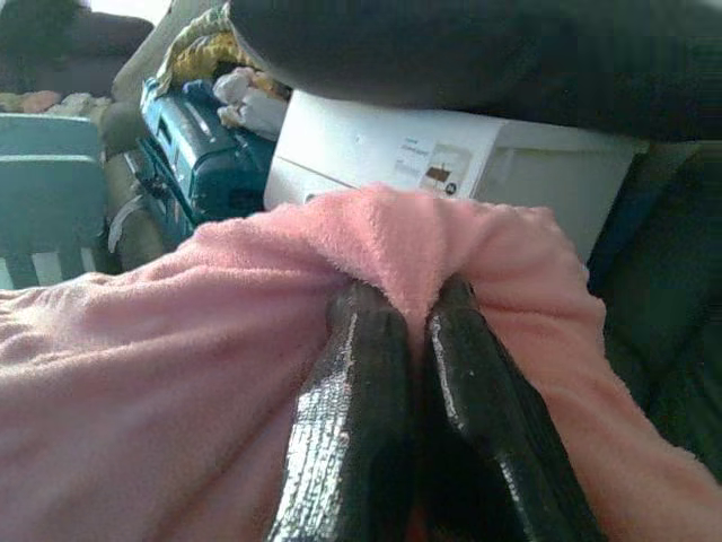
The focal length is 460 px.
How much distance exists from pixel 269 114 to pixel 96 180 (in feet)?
1.316

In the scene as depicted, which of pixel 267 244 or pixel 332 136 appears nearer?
pixel 267 244

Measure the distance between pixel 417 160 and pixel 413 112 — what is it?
0.055 m

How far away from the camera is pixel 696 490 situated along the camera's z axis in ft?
0.262

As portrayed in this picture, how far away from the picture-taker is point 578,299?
12.6 centimetres

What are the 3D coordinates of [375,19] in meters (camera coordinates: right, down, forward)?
(0.008, -0.199, 0.363)

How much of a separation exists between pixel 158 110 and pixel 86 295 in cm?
89.3

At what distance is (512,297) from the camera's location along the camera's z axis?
0.380ft

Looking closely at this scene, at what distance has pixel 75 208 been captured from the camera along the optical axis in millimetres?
885

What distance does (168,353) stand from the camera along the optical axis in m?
0.096

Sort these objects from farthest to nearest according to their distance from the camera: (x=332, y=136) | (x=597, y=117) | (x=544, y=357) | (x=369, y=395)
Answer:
(x=332, y=136) > (x=597, y=117) > (x=544, y=357) > (x=369, y=395)

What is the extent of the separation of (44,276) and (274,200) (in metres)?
0.609

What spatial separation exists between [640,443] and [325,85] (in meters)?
0.414

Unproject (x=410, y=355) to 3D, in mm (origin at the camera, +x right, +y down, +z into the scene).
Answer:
(7, 14, 70)

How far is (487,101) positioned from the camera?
428 millimetres

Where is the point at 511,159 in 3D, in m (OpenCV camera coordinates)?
(0.140, -0.102, 0.431)

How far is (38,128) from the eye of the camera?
3.364 ft

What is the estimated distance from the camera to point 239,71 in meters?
0.783

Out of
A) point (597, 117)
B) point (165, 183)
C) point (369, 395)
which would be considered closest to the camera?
point (369, 395)

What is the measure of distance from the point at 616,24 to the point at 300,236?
0.412 metres

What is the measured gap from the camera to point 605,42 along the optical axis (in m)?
0.389

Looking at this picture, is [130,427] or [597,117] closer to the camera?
[130,427]
